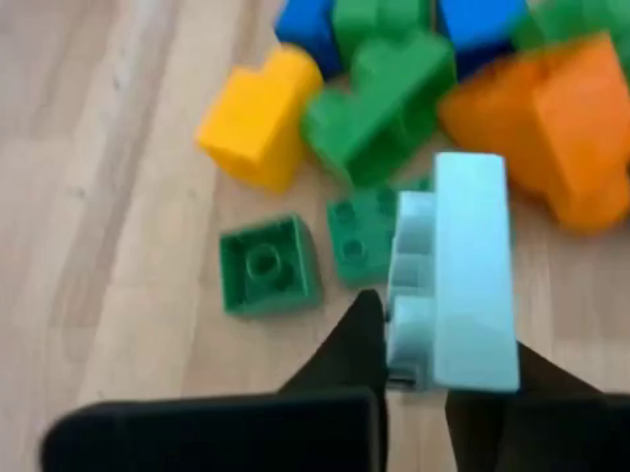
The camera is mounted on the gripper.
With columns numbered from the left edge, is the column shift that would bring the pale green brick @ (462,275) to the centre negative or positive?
Negative.
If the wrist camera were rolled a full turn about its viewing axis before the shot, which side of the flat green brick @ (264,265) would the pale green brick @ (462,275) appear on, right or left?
Right.
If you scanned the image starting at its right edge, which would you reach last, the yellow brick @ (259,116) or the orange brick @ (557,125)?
The yellow brick.
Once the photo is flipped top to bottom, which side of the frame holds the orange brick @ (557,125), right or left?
Right.
